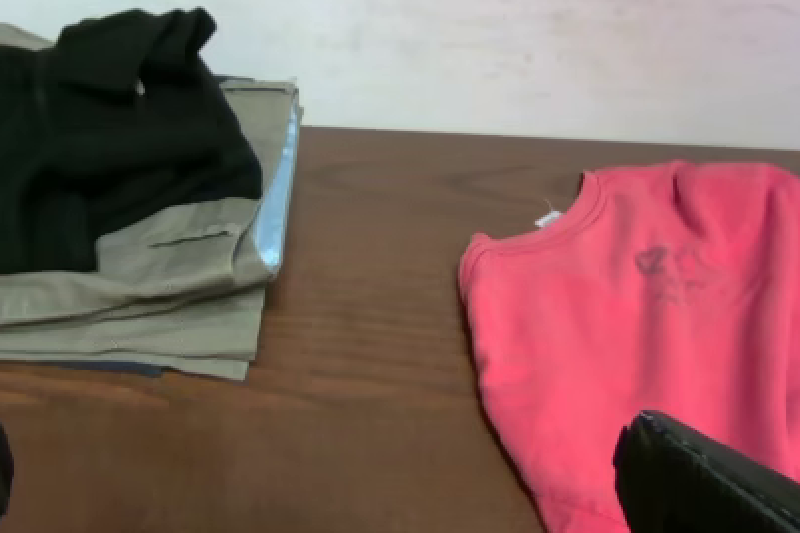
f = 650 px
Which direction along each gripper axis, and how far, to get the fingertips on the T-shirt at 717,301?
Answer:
256 mm to the right, then 155 mm down, then 276 mm forward
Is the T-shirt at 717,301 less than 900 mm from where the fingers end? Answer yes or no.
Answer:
yes
